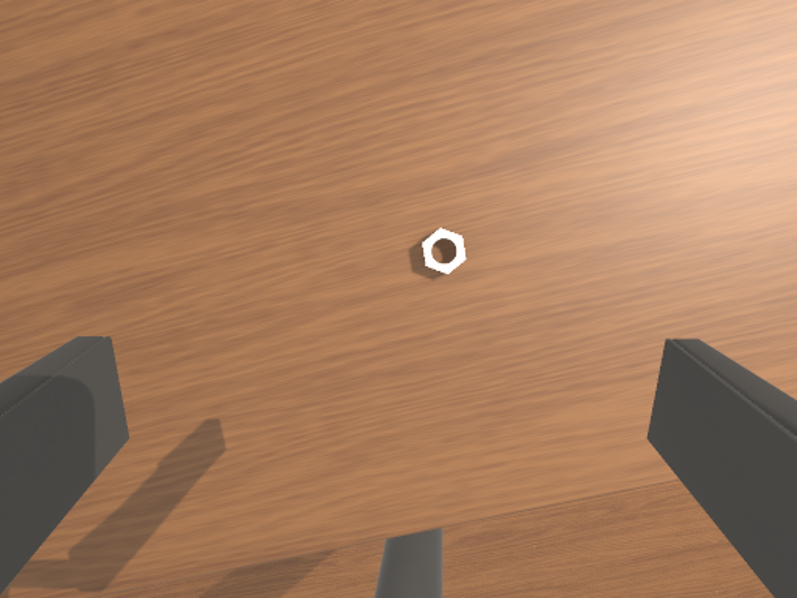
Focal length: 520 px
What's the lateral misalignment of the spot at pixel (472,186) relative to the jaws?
right 5.3 centimetres
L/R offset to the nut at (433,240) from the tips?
right 2.7 centimetres
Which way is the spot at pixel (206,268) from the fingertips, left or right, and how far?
left 12.7 centimetres
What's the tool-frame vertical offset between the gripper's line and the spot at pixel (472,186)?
up 0.8 centimetres
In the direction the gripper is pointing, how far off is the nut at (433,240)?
23.6 centimetres
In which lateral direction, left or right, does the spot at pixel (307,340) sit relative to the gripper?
left
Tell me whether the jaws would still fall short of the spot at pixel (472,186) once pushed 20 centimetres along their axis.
yep
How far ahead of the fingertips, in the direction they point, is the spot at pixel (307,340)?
24.1 centimetres
